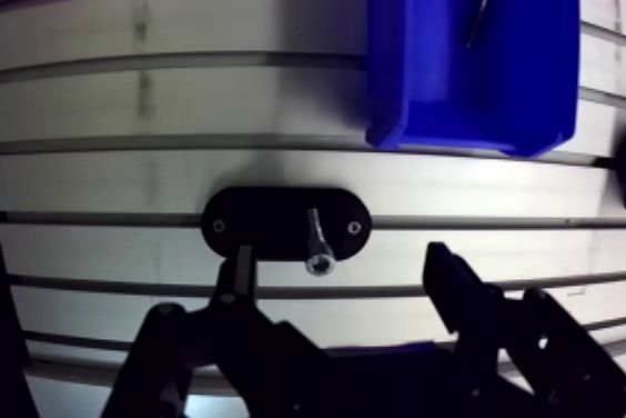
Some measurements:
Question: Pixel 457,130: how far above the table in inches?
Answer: 1.1 inches

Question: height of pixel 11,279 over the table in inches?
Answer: 0.0 inches

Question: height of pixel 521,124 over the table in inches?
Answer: 1.4 inches

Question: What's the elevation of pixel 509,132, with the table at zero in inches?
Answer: 1.2 inches

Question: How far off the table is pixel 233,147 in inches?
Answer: 0.0 inches

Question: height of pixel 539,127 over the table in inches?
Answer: 2.0 inches

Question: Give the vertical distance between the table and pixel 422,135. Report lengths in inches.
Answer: 1.4 inches

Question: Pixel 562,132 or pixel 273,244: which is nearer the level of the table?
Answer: pixel 273,244

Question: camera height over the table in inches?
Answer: 10.0 inches

